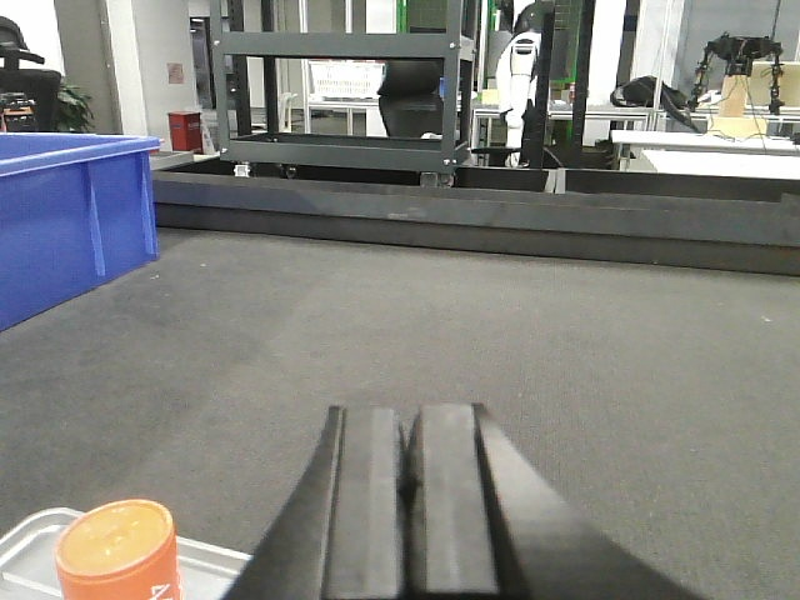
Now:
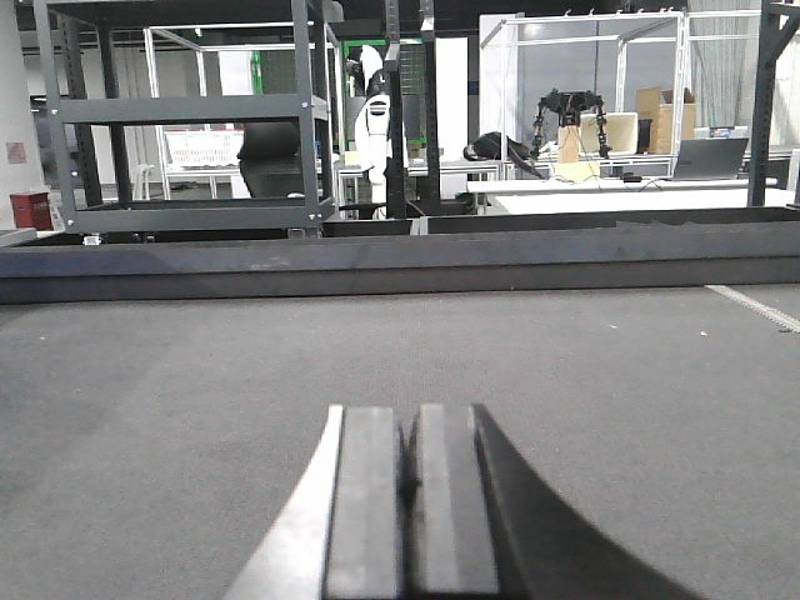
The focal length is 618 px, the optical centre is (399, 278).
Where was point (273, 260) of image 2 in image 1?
[410, 210]
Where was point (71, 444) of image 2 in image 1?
[230, 371]
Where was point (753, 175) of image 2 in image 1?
out of view
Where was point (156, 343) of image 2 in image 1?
[300, 281]
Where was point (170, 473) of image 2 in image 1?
[314, 412]
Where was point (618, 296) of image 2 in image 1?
[775, 284]
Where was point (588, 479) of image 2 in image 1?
[723, 486]
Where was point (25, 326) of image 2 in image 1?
[188, 251]
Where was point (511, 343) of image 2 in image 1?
[650, 324]
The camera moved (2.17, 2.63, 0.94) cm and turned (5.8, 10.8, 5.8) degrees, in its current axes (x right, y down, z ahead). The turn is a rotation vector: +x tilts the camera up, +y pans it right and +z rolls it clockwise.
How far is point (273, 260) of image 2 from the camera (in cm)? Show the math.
Same point in image 1: (410, 210)
Lens distortion: small
With the camera's turn undone = (410, 210) rotated by (-5.8, -10.8, -5.8) degrees = (289, 278)
Parallax in y = 278 - 260 = 18 px
Pixels from centre = 278 - 278 = 0 px
Depth = (focal length * move down - pixels from centre * move ahead) / parallax = (618 * 2.63 - 0 * 0.94) / 18 = (1625.34 - 0) / 18 = 1625.34 / 18 = 90.3 cm
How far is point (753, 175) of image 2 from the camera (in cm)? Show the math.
Same point in image 1: out of view, so can't triangulate
Estimated depth ~ 158.3 cm
